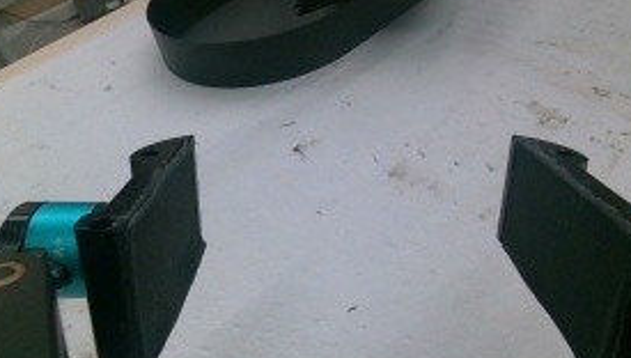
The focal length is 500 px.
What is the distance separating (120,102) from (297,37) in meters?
0.12

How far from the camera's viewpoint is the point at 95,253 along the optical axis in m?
0.07

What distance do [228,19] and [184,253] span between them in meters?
0.30

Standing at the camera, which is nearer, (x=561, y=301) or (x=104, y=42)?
(x=561, y=301)

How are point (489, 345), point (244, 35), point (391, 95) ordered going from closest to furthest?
1. point (489, 345)
2. point (391, 95)
3. point (244, 35)

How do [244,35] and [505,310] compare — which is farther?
[244,35]

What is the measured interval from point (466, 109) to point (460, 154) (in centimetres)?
3.3

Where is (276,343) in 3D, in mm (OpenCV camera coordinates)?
(-14, 56, 173)

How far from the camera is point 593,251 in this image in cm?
8.0

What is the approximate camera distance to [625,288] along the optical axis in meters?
0.07

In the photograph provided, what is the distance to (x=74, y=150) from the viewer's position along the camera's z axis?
0.915 feet

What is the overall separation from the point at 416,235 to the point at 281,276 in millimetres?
55

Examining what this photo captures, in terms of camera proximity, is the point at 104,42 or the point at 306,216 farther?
the point at 104,42

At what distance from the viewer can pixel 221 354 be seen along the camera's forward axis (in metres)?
0.17

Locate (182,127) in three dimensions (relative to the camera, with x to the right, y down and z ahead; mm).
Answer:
(-74, -29, 275)

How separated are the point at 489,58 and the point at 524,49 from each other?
0.02m

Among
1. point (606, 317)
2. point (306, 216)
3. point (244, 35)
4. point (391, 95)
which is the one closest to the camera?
point (606, 317)

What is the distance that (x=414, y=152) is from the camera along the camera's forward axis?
0.23 meters

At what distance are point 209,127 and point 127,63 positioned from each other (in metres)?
0.12

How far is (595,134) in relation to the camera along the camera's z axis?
0.22 metres

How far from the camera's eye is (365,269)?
18.8 centimetres

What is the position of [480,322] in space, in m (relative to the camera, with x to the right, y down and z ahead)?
(0.054, 0.047, 0.165)

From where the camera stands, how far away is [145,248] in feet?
0.26
